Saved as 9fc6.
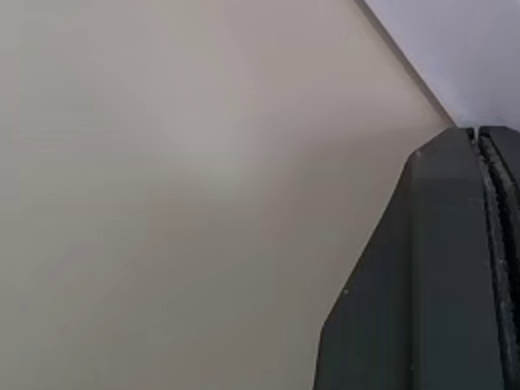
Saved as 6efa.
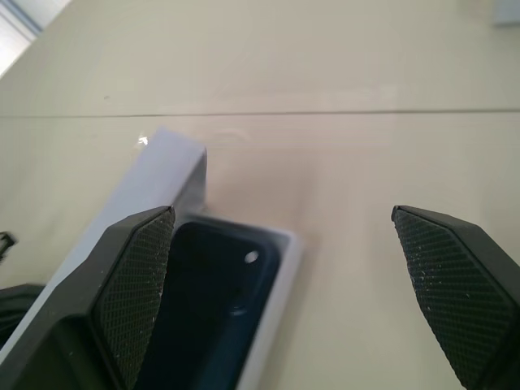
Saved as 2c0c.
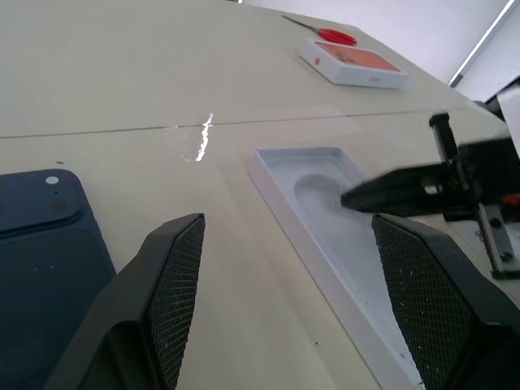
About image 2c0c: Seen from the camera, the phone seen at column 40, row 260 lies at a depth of 140mm.
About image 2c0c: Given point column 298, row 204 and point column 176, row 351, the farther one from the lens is point column 298, row 204.
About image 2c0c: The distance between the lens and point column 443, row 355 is 65mm.
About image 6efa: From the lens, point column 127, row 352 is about 64mm away.
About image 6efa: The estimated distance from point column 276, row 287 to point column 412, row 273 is 79mm.
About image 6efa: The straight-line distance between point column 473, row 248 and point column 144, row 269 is 74mm.
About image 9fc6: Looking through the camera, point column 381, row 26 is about 108mm away.
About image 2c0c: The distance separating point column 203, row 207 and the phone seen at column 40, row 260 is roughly 95mm.
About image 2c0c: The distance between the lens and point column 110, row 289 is 63mm.
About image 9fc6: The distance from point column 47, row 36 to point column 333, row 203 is 37mm.
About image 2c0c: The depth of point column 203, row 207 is 211mm.
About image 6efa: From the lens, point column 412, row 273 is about 92mm away.
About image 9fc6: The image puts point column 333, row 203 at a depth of 96mm.
